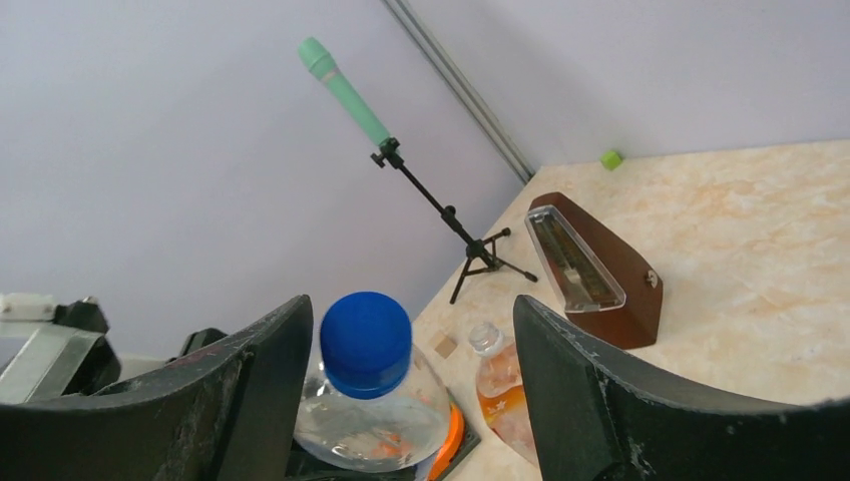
### Suppose a depth-based mist overlay is applied to the picture. Which of the blue cap near (364, 333) or the orange bottle near (500, 390) would be hidden less by the mist?
The blue cap.

### Measuring horizontal pixel position from the image's left edge, is the orange bottle near (500, 390) nearer to that edge than the blue cap near (364, 333)?
No.

### If the blue cap near (364, 333) is pushed straight away from the orange bottle near (500, 390), which way does the blue cap near (364, 333) slide in the image, left or right?
Left.

